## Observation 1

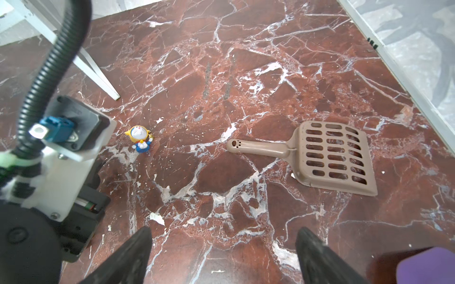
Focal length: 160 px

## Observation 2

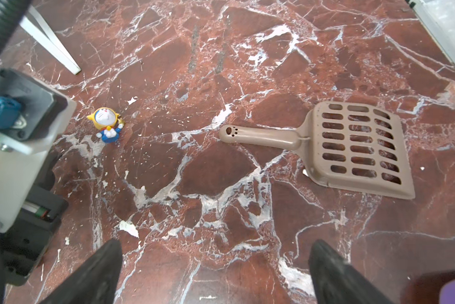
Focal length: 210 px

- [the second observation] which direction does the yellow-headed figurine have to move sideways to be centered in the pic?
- right
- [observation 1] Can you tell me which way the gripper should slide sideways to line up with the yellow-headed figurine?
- left
